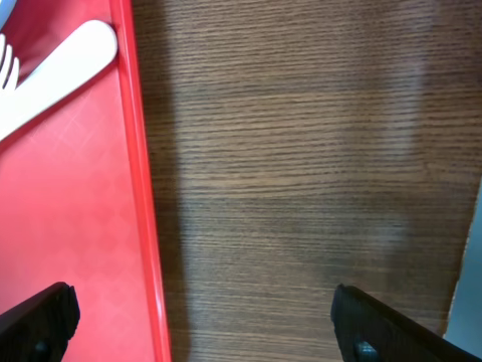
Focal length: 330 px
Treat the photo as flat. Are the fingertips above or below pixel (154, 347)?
Above
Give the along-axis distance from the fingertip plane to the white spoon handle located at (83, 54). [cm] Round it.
Approximately 9 cm
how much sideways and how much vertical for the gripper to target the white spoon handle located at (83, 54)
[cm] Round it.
Left by 6 cm, then up by 6 cm
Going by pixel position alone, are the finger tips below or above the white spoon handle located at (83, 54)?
Below
